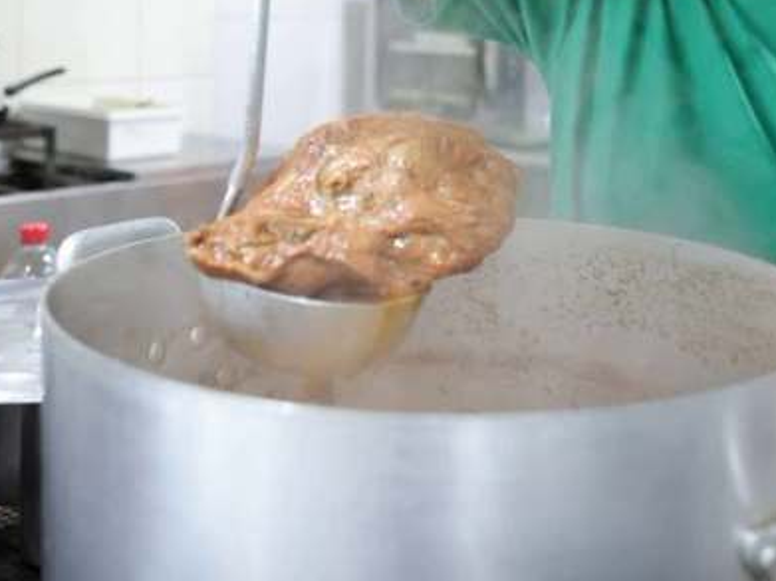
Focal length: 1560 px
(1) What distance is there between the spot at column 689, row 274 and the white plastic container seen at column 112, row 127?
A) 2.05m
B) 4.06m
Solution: A)
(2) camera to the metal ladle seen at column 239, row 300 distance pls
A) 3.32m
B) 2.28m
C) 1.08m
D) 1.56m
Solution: C)
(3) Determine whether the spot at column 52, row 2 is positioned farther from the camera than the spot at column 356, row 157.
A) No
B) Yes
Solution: B)
